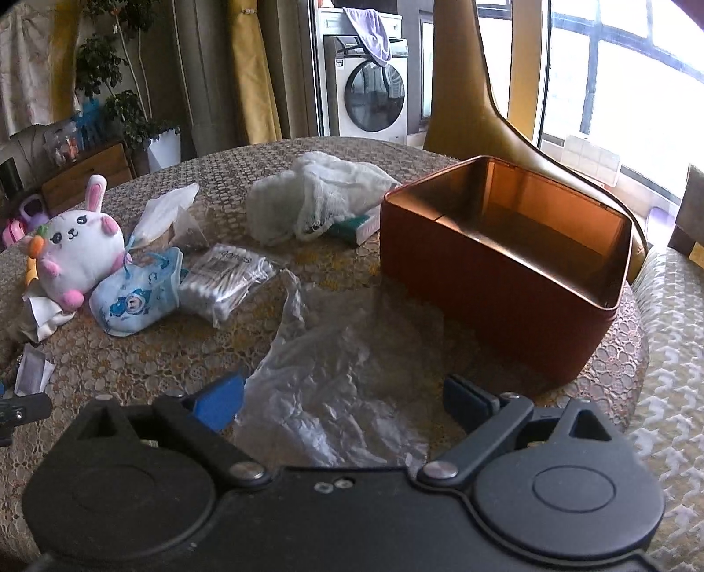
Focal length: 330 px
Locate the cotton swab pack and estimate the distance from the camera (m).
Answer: x=225, y=282, 0.235 m
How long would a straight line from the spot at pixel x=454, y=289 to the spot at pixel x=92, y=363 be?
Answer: about 0.286 m
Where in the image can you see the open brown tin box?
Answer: x=506, y=282
